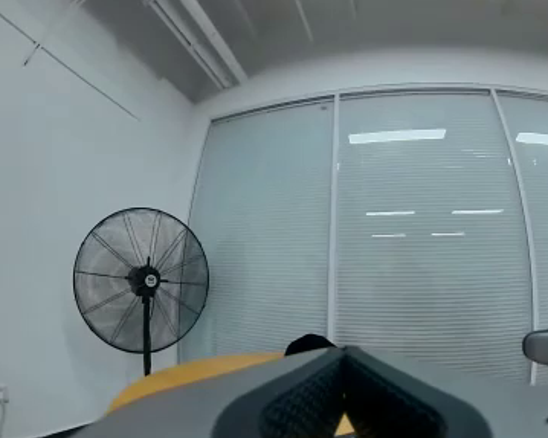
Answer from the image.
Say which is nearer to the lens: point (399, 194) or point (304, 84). Point (399, 194).
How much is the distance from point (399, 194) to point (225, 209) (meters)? 1.12 metres.
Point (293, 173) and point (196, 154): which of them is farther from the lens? Point (196, 154).
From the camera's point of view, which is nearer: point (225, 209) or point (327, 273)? Point (327, 273).
